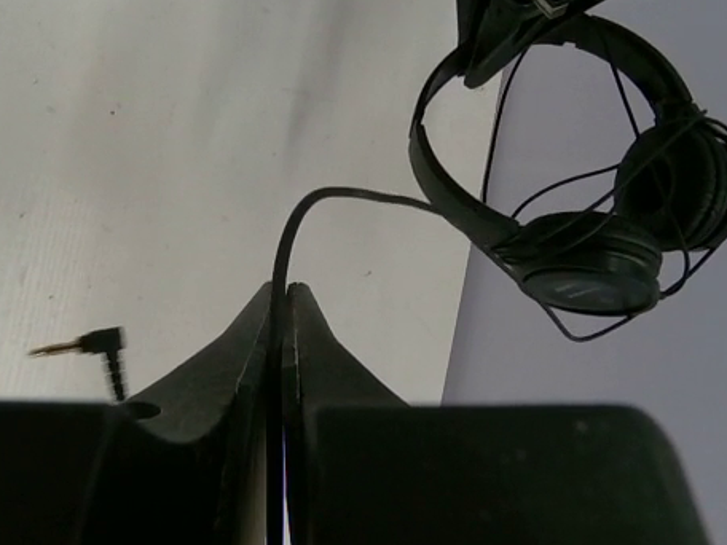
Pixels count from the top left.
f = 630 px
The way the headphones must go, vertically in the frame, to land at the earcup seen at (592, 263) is down.
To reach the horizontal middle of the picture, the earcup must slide left.
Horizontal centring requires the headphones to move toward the left.
